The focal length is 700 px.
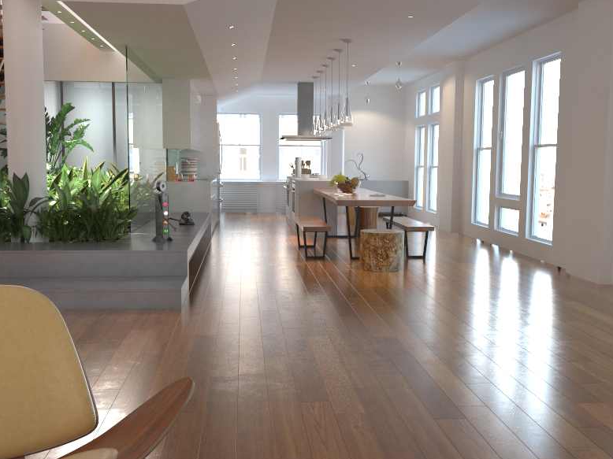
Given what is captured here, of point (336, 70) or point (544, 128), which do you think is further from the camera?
point (336, 70)

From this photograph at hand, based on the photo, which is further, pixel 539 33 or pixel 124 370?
pixel 539 33

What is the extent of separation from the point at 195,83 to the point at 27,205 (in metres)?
4.65

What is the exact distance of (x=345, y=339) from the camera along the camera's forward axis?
14.5ft

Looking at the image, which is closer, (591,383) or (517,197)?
(591,383)

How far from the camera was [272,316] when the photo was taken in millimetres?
5048

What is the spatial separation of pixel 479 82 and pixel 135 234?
19.1 feet

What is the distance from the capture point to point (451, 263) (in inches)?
306

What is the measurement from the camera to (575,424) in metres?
3.00

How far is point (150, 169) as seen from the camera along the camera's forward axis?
872 cm

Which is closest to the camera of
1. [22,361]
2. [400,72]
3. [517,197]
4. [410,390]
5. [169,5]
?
[22,361]

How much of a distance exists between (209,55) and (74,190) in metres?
2.23

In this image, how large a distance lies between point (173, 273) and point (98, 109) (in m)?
5.50

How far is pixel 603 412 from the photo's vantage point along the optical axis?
314 centimetres

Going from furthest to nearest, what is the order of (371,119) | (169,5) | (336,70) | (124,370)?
1. (371,119)
2. (336,70)
3. (169,5)
4. (124,370)

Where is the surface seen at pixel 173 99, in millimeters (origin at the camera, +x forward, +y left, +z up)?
(9969, 1885, 1846)

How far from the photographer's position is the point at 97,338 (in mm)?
4416

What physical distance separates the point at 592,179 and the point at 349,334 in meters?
3.42

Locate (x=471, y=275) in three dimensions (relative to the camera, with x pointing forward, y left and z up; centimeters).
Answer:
(698, -165, -46)

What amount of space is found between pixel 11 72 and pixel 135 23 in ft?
4.12

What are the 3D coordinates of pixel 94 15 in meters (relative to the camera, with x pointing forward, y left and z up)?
(5.62, 1.70, 1.71)

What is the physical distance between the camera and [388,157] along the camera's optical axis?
14.9 meters

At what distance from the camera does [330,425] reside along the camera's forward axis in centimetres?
297
